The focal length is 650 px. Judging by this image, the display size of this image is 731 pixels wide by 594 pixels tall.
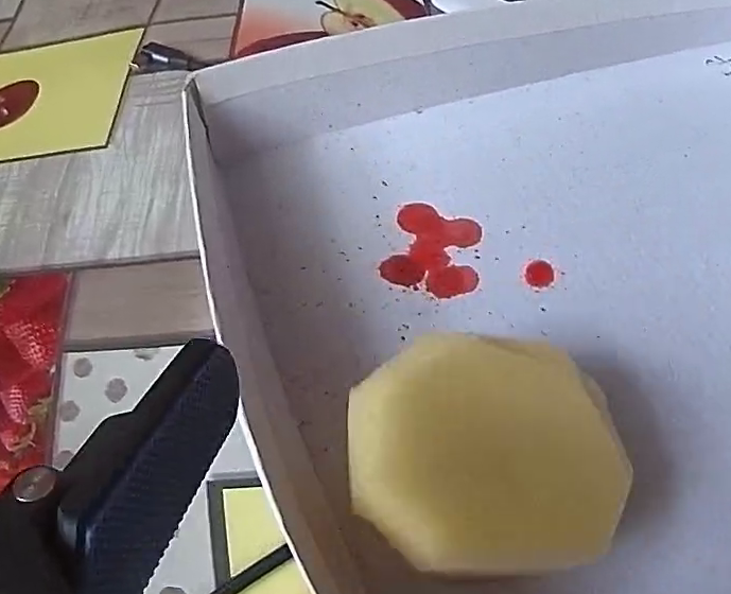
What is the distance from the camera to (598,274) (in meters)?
0.203

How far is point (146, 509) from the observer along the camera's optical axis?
0.086 m

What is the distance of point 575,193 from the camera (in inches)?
8.83

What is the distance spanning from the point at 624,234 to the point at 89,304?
188 millimetres

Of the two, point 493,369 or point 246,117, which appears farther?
point 246,117

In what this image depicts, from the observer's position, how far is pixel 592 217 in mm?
217

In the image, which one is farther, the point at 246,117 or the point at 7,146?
the point at 7,146

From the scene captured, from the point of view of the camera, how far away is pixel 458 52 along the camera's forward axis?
23.8 centimetres

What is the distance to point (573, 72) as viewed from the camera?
0.262 metres

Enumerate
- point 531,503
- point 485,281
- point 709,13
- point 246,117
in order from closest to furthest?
1. point 531,503
2. point 485,281
3. point 246,117
4. point 709,13

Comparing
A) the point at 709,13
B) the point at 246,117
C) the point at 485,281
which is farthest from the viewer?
the point at 709,13

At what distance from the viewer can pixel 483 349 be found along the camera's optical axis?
0.158 m

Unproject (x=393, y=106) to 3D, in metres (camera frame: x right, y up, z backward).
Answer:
(0.010, 0.073, -0.247)

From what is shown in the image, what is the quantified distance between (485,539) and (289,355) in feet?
0.274

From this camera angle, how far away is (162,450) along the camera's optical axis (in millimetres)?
91

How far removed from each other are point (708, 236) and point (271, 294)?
152mm

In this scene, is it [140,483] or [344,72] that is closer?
[140,483]

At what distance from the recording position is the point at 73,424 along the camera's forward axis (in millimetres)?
191

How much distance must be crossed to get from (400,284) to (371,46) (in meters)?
0.089

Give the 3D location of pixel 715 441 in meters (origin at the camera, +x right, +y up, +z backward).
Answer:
(0.097, -0.046, -0.167)

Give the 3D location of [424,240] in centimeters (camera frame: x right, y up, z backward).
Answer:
(2.0, 1.9, -21.6)

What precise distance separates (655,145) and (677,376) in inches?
4.11

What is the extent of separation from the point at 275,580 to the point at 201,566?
2.1cm
